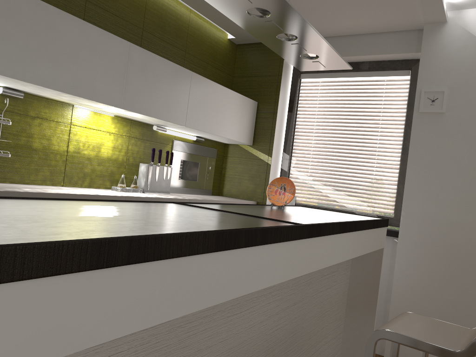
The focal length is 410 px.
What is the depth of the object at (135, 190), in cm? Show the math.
Endpoints: (125, 189), (143, 191)
Actual size ≈ 13.4 cm
Apparent size = √((143 - 125)² + (191 - 189)²) = 18 px
Distance from the camera = focal length × actual size / apparent size = 410 × 13.4 / 18 = 305.2 cm
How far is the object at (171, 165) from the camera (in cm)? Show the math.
Endpoints: (171, 151), (169, 178)
Actual size ≈ 22.4 cm
Apparent size = √((171 - 169)² + (178 - 151)²) = 27 px
Distance from the camera = focal length × actual size / apparent size = 410 × 22.4 / 27 = 340.1 cm
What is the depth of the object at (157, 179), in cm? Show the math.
Endpoints: (137, 178), (171, 178)
Actual size ≈ 26.7 cm
Apparent size = 171 - 137 = 34 px
Distance from the camera = focal length × actual size / apparent size = 410 × 26.7 / 34 = 322.0 cm
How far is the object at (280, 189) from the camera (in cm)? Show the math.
Endpoints: (280, 176), (280, 206)
Actual size ≈ 17.8 cm
Apparent size = 206 - 176 = 30 px
Distance from the camera = focal length × actual size / apparent size = 410 × 17.8 / 30 = 243.3 cm
